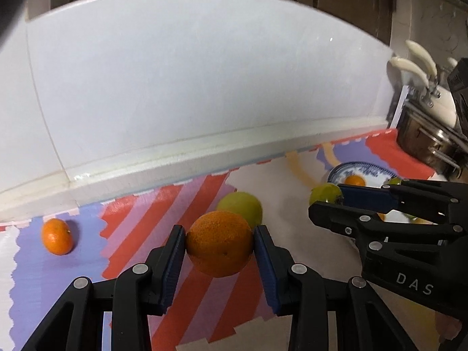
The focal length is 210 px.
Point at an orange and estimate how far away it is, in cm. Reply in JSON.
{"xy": [220, 238], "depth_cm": 10.4}
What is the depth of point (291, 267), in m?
0.076
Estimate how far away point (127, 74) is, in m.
0.175
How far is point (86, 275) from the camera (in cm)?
16.6
